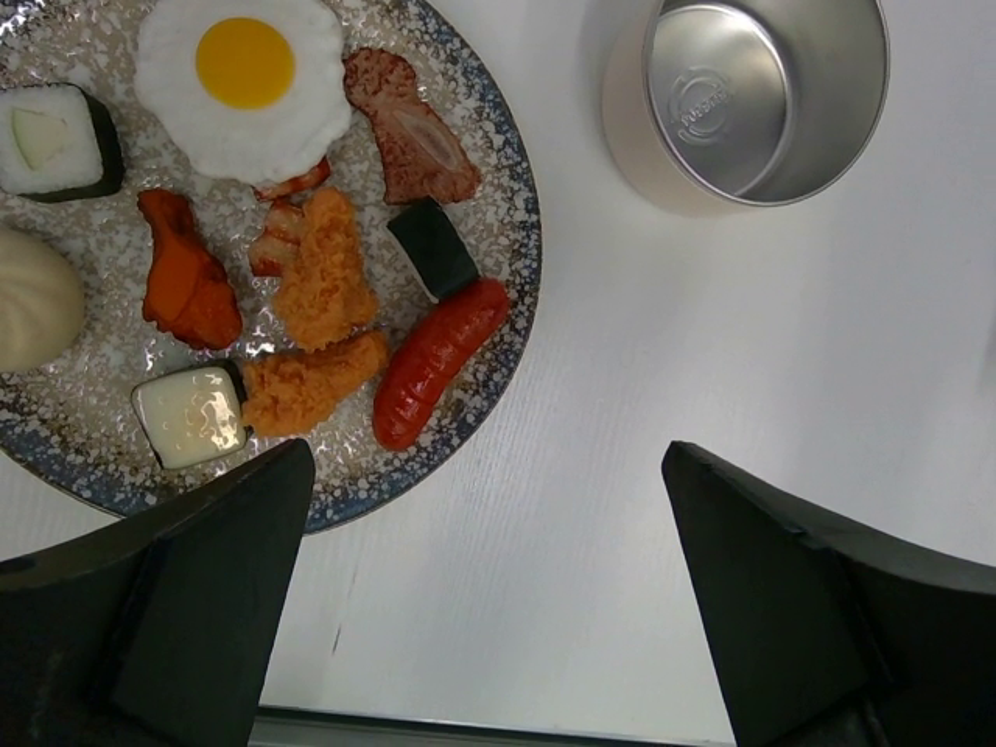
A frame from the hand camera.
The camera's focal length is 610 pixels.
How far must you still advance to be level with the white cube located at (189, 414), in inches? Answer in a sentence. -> For the fingertips to be even with the white cube located at (189, 414), the arm must advance 3.0 in.
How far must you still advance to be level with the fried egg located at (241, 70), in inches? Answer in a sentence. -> For the fingertips to be even with the fried egg located at (241, 70), the arm must advance 7.0 in.
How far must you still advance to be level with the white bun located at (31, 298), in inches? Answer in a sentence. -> For the fingertips to be even with the white bun located at (31, 298), the arm must advance 3.8 in.
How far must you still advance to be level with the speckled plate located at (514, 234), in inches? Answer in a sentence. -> For the fingertips to be even with the speckled plate located at (514, 234), the arm must advance 6.4 in.
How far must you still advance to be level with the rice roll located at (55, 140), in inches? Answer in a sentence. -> For the fingertips to be even with the rice roll located at (55, 140), the arm must advance 5.7 in.
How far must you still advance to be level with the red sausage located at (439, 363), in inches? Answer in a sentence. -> For the fingertips to be even with the red sausage located at (439, 363), the arm must advance 4.1 in.
